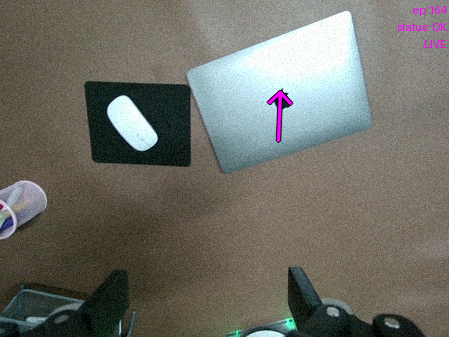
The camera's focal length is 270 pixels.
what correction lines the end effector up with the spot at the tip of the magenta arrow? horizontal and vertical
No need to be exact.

110 millimetres right; 178 millimetres up

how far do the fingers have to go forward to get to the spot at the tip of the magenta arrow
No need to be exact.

355 millimetres

